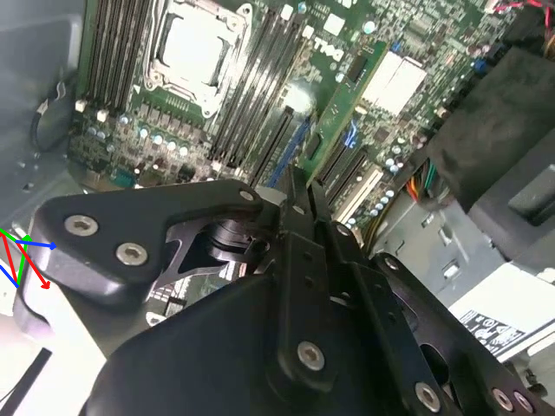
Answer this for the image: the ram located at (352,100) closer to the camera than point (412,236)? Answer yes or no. Yes.
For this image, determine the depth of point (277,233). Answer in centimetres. 11.6 centimeters.
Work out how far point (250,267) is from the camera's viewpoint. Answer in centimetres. 11.6 centimeters.
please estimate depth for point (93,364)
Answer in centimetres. 6.6 centimeters.
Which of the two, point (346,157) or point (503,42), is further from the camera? Point (346,157).
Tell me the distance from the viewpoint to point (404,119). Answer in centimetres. 31.0 centimeters.
